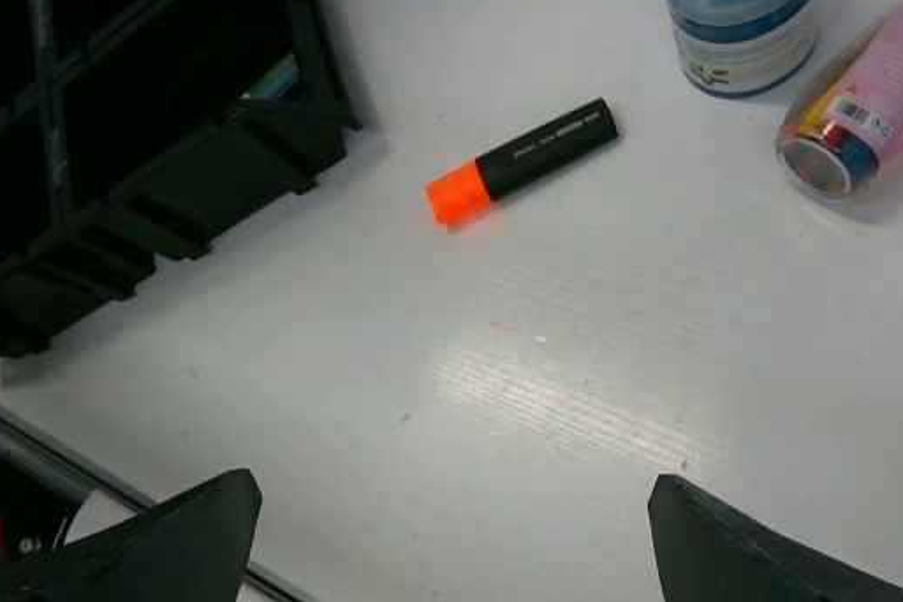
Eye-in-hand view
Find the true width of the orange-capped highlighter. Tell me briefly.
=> Maybe 2.4 cm.
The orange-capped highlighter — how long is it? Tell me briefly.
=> It's 10.2 cm long.
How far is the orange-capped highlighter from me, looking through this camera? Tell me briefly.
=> 35.2 cm or so.
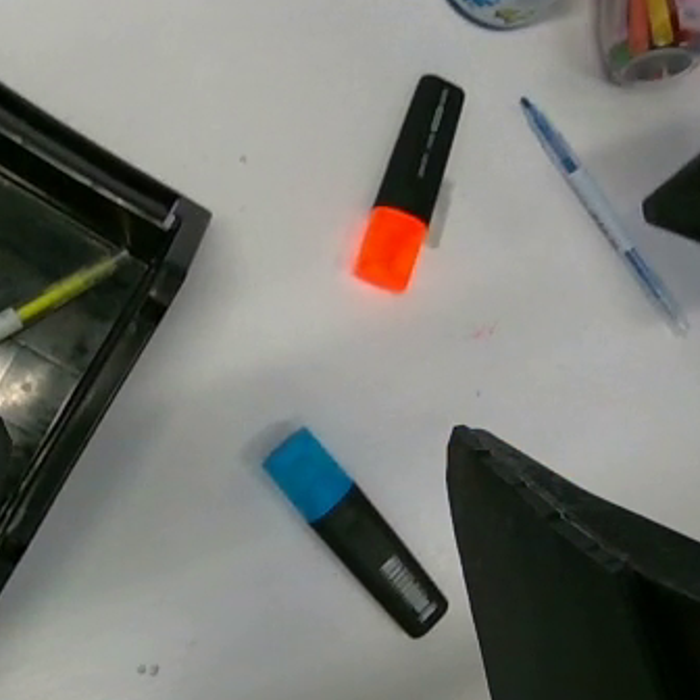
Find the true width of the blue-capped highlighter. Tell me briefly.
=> Maybe 2.5 cm.
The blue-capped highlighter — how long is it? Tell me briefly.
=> It's 10.6 cm long.
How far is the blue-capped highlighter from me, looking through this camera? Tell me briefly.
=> 34.6 cm or so.
